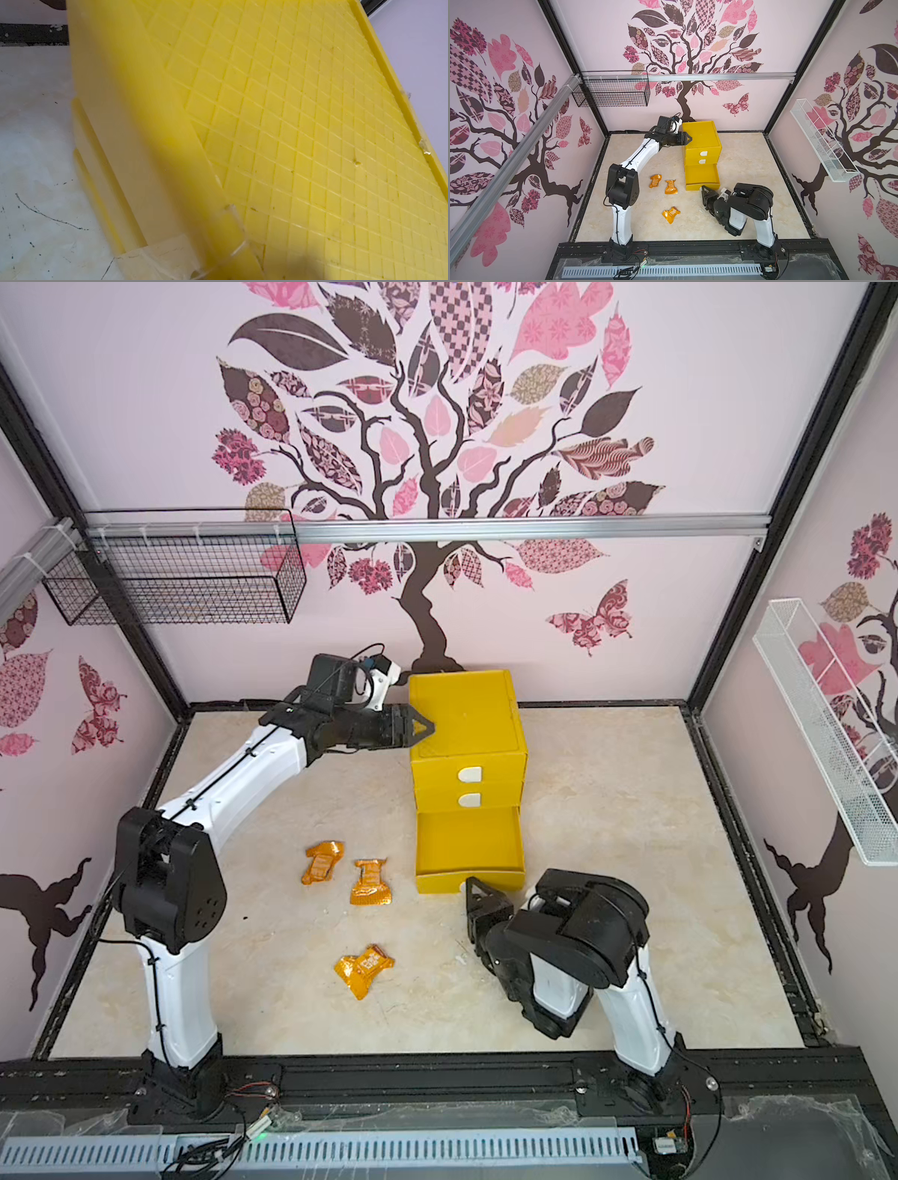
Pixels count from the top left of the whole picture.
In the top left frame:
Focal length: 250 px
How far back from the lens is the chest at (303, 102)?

4.5 inches

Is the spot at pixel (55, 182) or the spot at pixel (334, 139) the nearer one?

the spot at pixel (334, 139)

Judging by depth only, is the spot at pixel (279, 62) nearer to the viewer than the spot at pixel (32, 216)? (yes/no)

yes

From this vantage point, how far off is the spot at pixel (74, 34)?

4.0 inches

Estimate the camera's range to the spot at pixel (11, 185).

9.4 inches

